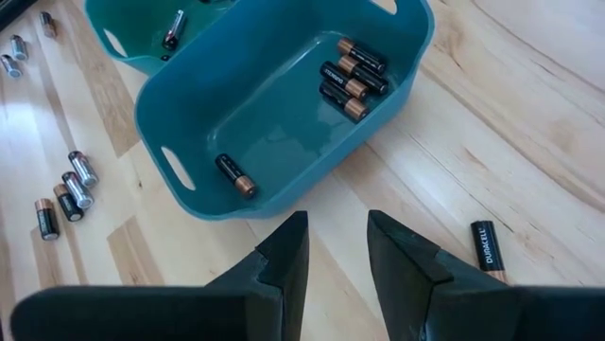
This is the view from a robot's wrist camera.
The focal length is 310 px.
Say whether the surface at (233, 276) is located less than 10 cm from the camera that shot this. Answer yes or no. Yes.
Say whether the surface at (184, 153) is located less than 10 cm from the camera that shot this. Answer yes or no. No.
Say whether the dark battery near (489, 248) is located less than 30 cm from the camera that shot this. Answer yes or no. Yes.
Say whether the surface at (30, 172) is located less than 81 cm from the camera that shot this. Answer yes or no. Yes.
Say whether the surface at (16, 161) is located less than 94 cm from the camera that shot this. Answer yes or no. Yes.
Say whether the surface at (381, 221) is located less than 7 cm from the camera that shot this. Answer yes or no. No.
